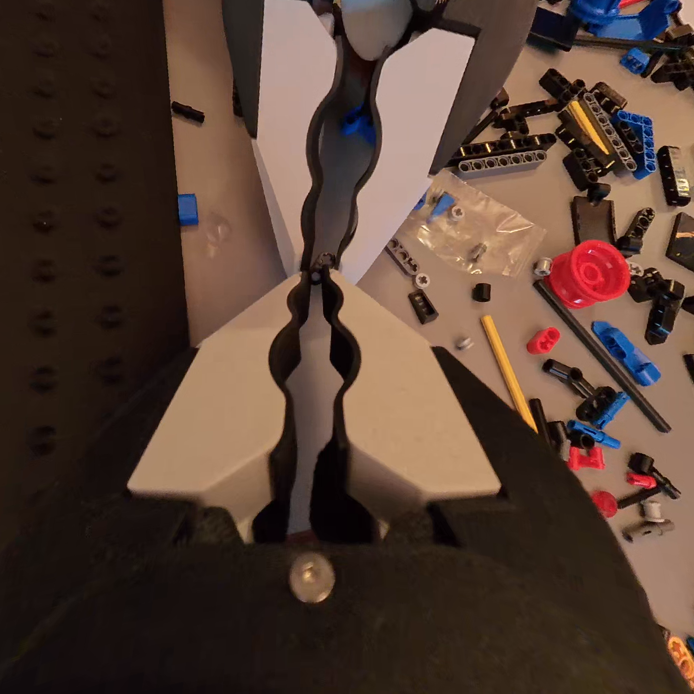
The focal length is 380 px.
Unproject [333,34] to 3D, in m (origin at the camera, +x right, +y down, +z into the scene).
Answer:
(-0.005, -0.110, 0.124)

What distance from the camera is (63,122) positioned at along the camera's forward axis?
5.84 inches

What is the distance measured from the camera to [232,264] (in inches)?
6.93

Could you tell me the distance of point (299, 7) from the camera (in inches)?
4.12

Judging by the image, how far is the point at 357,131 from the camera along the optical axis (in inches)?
7.92

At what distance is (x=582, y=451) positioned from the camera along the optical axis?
19.7cm

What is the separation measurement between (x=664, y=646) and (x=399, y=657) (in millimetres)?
34

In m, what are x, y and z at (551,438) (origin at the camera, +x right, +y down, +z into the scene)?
(0.093, 0.040, 0.194)

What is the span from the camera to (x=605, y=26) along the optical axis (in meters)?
0.248

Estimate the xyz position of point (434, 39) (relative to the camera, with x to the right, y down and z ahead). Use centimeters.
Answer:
(2.5, -9.3, 10.8)

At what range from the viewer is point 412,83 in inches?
4.51

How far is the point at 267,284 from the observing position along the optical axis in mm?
179

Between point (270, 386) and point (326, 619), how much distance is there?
0.045 metres

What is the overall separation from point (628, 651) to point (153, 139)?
21.2 cm

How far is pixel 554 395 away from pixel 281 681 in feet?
0.626

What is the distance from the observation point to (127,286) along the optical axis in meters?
0.147

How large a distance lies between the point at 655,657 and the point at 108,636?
6.5 cm
